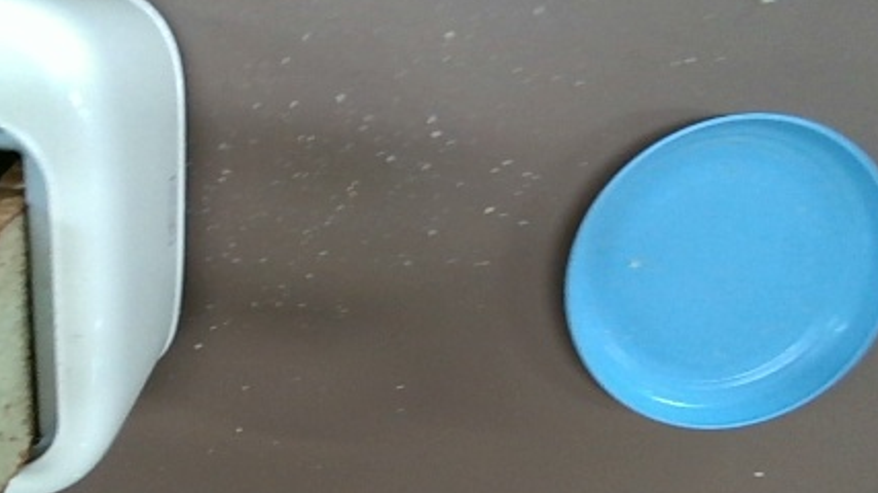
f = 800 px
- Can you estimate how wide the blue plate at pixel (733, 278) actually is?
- Approximately 19.7 cm
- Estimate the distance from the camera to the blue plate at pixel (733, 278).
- Approximately 48.6 cm
